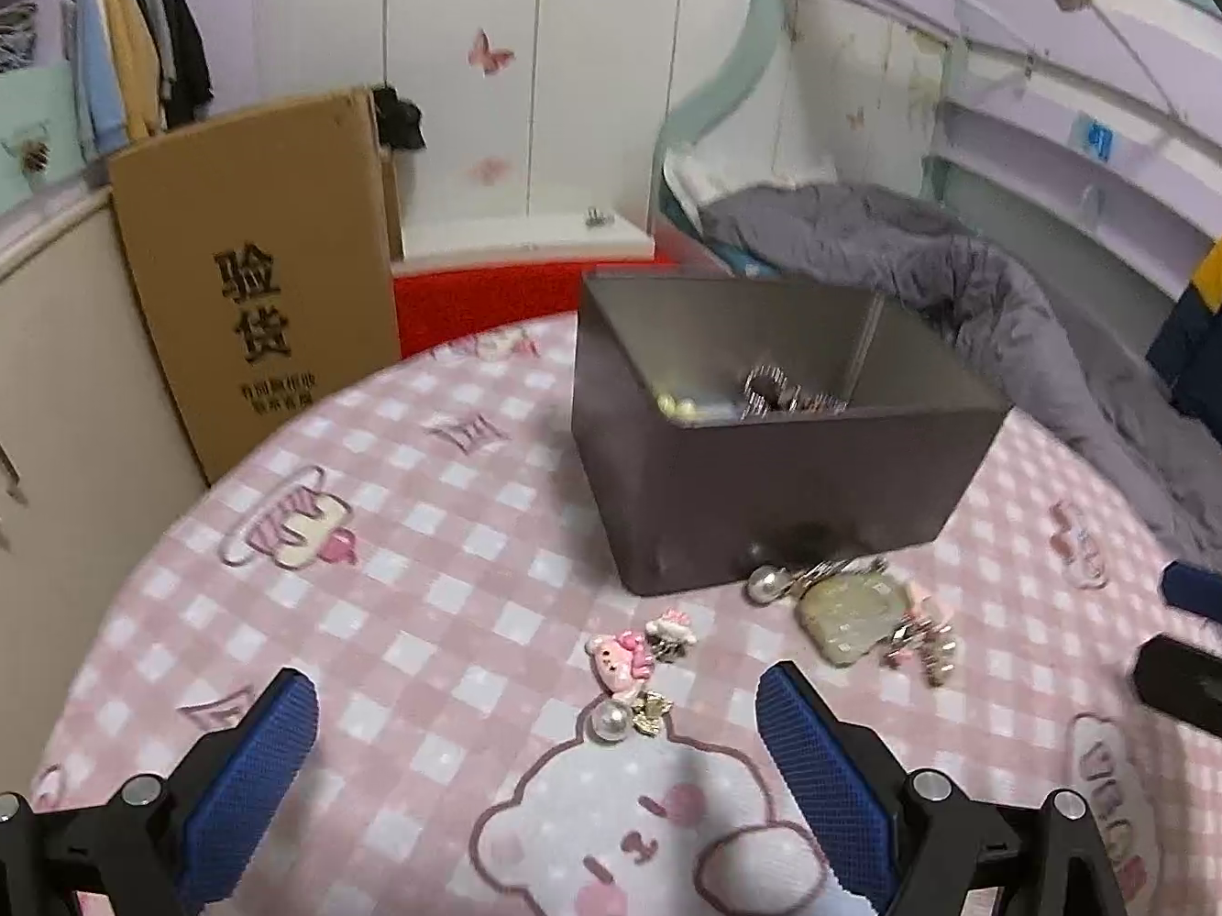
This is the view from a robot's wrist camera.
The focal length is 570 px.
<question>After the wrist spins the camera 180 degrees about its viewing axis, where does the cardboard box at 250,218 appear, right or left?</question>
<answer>Right.</answer>
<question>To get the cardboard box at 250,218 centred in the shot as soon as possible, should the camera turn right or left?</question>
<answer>Left.</answer>
